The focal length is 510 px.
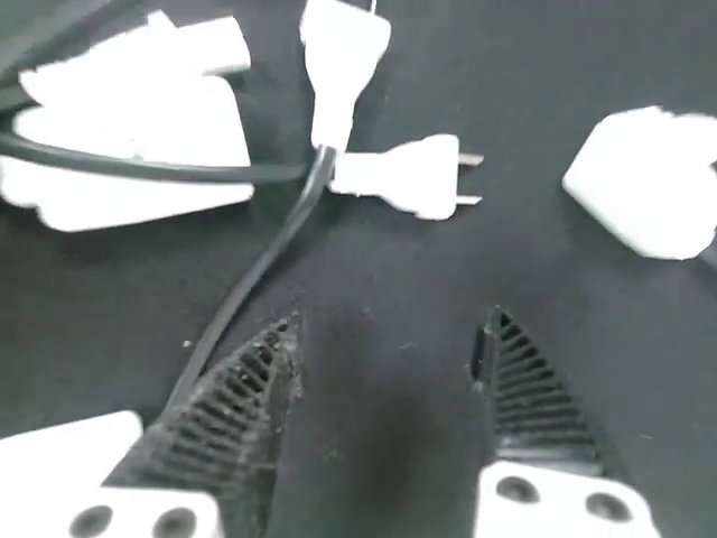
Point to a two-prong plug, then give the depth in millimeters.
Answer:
(408, 179), 146 millimeters

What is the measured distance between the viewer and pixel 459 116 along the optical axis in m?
0.160

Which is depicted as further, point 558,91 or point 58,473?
point 558,91

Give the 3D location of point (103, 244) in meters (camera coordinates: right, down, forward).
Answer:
(-0.067, -0.004, 0.137)

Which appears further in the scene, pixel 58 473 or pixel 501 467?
pixel 58 473

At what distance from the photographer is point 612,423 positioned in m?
0.191

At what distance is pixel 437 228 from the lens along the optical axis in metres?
0.162

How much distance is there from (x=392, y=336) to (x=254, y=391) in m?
0.070

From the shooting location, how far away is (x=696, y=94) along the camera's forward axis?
0.184 metres

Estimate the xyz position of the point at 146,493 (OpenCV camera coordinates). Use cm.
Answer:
(-2.9, 3.3, 7.2)

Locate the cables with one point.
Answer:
(247, 283)

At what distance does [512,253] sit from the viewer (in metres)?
0.171

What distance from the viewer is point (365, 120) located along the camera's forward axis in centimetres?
15.2

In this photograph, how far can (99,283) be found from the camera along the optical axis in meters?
0.138

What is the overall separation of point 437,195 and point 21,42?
0.115 meters

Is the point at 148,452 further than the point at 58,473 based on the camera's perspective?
No

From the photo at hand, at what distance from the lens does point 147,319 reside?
0.142 m

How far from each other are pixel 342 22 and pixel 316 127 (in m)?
0.028

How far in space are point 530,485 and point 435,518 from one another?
115 mm
